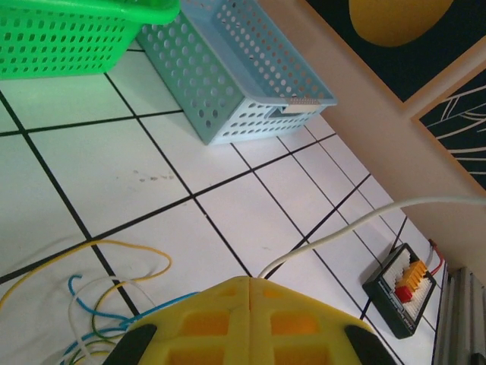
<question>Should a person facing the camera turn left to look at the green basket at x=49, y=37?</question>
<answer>No</answer>
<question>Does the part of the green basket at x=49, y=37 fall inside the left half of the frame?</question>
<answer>Yes</answer>
